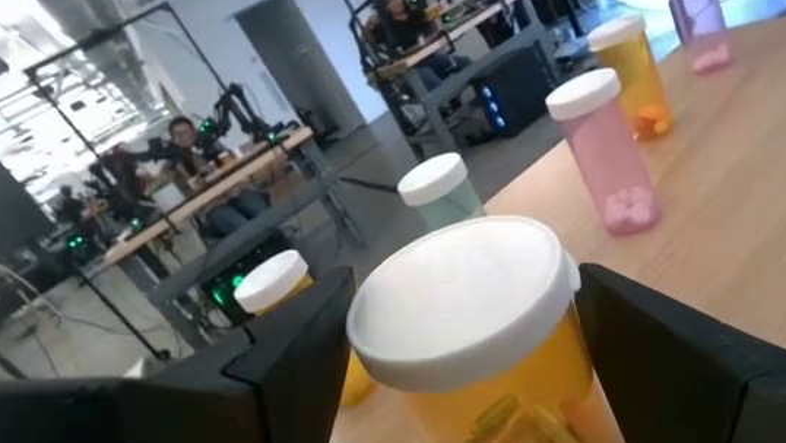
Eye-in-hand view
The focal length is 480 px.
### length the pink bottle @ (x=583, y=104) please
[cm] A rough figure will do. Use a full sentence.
Measured end to end, the pink bottle @ (x=583, y=104) is approximately 7 cm.

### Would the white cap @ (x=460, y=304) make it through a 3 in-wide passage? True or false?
true

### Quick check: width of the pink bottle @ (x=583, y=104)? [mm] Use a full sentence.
The true width of the pink bottle @ (x=583, y=104) is 24 mm.

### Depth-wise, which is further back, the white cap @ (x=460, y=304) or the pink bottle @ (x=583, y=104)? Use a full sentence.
Comparing the pink bottle @ (x=583, y=104) and the white cap @ (x=460, y=304), the more distant object is the pink bottle.

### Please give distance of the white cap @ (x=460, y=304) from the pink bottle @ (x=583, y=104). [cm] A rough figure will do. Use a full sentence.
The straight-line distance between the white cap @ (x=460, y=304) and the pink bottle @ (x=583, y=104) is 11 cm.

